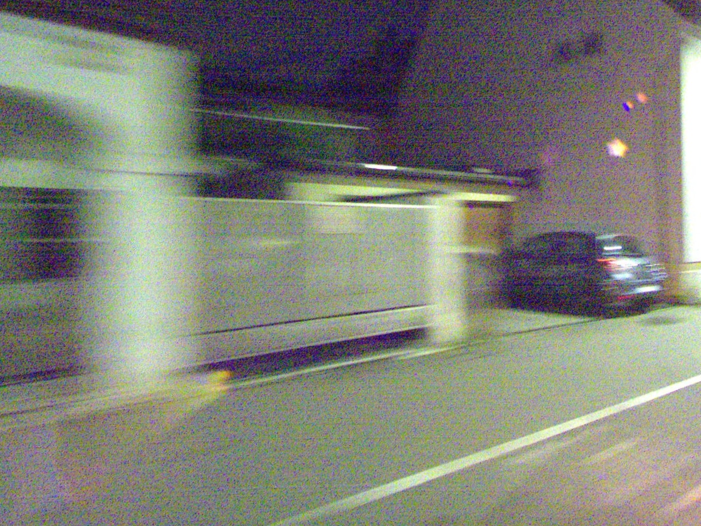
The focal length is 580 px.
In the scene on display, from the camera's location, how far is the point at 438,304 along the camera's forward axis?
289 inches

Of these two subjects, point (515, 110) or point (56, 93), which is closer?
point (56, 93)

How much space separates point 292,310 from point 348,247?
0.94m

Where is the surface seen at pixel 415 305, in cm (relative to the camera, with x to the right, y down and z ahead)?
(90, 56, 781)

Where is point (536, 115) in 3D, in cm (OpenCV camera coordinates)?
(467, -356, 1387)

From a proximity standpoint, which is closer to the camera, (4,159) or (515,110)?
(4,159)

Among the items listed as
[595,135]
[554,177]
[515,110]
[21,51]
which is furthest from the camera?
[515,110]

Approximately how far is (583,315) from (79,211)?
7.79 metres

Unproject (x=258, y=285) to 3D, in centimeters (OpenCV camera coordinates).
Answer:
(-88, 21, 584)

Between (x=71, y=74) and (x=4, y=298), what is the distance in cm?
174

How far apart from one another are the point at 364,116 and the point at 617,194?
909 cm

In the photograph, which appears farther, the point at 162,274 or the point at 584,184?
the point at 584,184

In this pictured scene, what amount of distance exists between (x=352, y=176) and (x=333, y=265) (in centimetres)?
525

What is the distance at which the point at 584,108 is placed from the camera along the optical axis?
41.6 feet

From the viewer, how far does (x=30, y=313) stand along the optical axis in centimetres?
491

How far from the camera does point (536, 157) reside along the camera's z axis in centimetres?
1395

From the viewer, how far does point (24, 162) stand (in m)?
6.12

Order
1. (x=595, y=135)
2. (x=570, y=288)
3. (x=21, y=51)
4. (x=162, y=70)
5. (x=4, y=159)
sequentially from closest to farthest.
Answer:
1. (x=21, y=51)
2. (x=162, y=70)
3. (x=4, y=159)
4. (x=570, y=288)
5. (x=595, y=135)

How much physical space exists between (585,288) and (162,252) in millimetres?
7519

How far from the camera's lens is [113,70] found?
496 cm

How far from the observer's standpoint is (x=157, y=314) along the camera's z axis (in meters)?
5.24

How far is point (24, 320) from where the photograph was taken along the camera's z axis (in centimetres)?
490

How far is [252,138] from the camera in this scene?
395 inches
